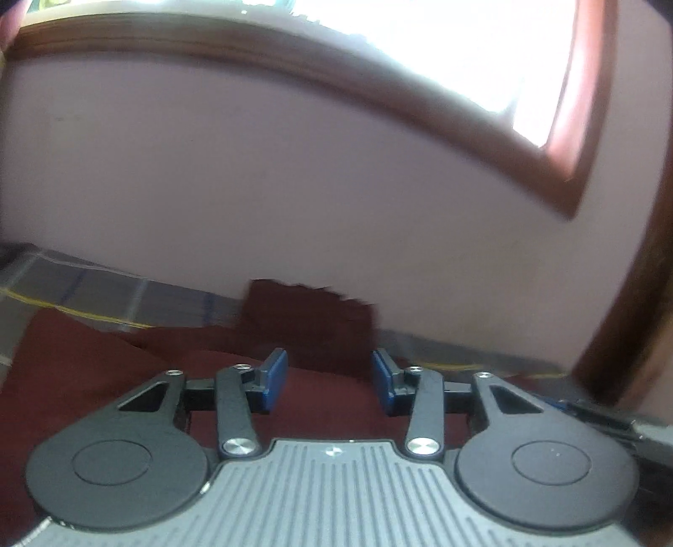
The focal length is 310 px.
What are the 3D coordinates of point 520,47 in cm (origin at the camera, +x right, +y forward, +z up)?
(33.5, 37.0, 42.7)

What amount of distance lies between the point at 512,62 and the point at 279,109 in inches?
16.49

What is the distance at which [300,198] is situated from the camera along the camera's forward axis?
0.434 m

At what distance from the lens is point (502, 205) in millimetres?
485

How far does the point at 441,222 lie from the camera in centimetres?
48.4

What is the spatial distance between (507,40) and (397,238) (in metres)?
0.432

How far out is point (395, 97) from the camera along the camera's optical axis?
15.09 inches

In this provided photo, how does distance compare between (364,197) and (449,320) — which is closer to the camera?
(364,197)

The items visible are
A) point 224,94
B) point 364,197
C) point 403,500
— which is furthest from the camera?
point 364,197

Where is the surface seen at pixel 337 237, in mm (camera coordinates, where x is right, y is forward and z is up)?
(2, 469, 69)

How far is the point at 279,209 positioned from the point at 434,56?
33.9 cm

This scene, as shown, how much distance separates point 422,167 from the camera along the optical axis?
440 mm

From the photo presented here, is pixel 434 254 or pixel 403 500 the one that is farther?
pixel 434 254

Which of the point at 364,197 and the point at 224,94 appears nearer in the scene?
the point at 224,94

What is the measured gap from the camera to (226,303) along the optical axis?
0.444m

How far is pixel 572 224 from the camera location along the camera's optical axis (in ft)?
1.716

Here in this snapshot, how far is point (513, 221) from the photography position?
50.2 centimetres

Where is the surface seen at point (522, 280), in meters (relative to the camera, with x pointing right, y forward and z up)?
(0.384, 0.562, 0.006)

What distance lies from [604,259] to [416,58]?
2.212 ft

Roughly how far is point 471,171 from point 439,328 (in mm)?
296

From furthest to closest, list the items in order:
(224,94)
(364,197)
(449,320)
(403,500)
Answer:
1. (449,320)
2. (364,197)
3. (224,94)
4. (403,500)

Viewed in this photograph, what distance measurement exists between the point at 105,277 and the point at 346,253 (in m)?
0.383

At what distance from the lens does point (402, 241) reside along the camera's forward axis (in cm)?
48.9
